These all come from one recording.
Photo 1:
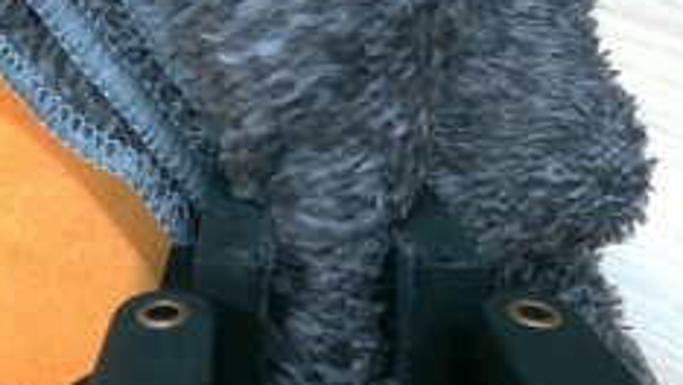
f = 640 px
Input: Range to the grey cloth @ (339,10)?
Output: 8.0 centimetres
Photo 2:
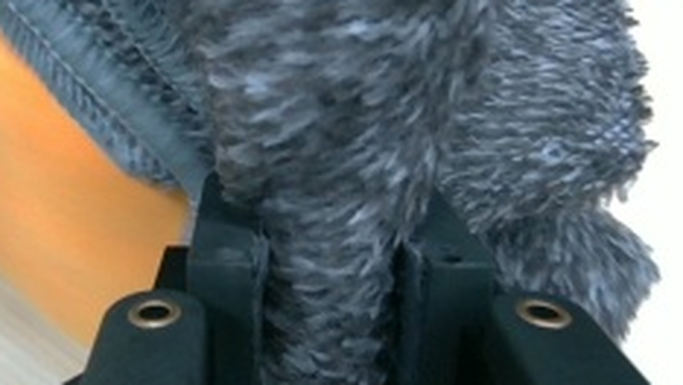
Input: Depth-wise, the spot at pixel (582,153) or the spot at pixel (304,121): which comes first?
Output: the spot at pixel (304,121)
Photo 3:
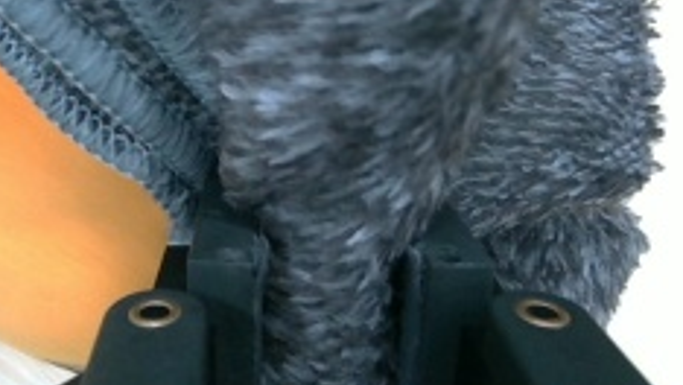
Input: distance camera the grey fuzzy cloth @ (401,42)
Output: 7.2 centimetres
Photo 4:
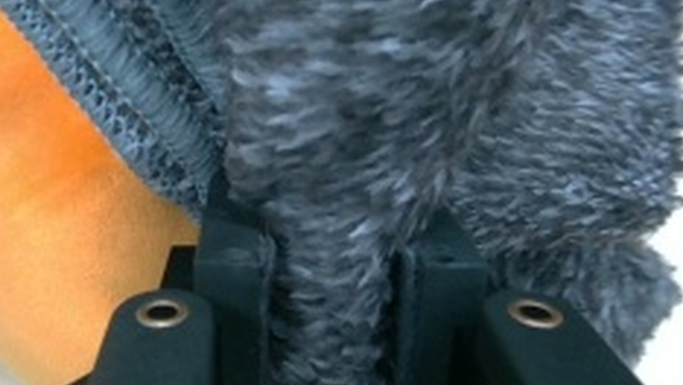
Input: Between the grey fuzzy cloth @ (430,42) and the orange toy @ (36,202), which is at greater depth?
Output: the orange toy
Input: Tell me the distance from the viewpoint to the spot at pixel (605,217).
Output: 10.0 centimetres
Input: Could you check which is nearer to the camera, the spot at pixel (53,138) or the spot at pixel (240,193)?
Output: the spot at pixel (240,193)
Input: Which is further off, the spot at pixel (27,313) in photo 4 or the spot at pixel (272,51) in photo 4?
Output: the spot at pixel (27,313) in photo 4
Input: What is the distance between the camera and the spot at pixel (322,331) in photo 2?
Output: 8.2 centimetres
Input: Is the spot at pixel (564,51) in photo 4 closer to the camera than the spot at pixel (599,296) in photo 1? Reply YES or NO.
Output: YES
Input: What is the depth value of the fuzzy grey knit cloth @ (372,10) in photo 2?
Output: 7.3 centimetres
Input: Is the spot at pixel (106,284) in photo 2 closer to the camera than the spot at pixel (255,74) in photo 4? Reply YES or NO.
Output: NO
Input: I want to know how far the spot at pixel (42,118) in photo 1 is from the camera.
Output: 8.5 centimetres
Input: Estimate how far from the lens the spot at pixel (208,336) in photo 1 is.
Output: 6.5 centimetres
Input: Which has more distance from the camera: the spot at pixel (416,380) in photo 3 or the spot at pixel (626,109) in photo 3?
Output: the spot at pixel (626,109) in photo 3
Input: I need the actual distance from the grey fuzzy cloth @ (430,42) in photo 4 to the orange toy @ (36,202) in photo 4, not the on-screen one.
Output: 7.6 centimetres
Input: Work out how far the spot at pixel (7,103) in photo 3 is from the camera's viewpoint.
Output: 9.6 centimetres
